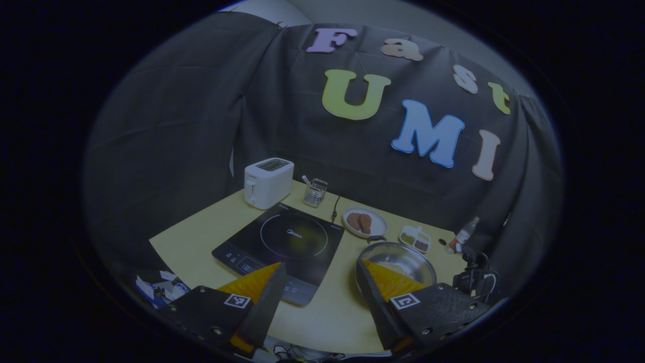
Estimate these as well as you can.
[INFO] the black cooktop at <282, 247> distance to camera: 16 inches
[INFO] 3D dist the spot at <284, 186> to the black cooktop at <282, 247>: 14 inches
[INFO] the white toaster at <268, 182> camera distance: 23 inches
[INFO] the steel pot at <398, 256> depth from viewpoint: 18 inches
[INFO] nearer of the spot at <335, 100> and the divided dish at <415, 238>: the divided dish at <415, 238>
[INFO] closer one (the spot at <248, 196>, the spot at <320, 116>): the spot at <248, 196>
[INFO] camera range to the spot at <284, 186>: 28 inches
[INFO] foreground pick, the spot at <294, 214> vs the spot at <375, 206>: the spot at <294, 214>
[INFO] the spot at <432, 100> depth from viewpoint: 23 inches
